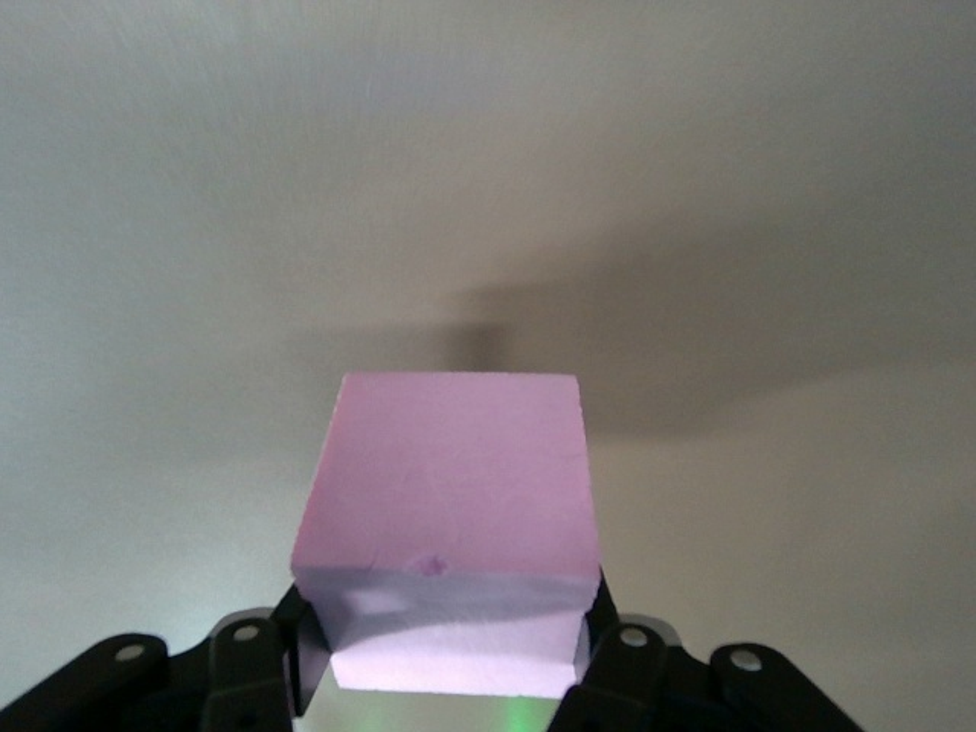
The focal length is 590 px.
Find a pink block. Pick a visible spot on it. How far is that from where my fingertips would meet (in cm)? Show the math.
Where the fingertips would meet: pixel (455, 596), depth: about 16.4 cm
Pink block: pixel (446, 560), depth: about 11.3 cm
Forward = object depth - fingertip depth = 11.3 - 16.4 = -5.1 cm
Right of the fingertips: about 0.1 cm
Down from the fingertips: about -2.6 cm
Straight-line distance = sqrt(forward^2 + right^2 + down^2) = sqrt((-5.1)^2 + 0.1^2 + (-2.6)^2) = 5.7 cm
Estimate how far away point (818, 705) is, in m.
0.094
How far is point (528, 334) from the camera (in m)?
0.206
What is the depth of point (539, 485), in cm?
12.6
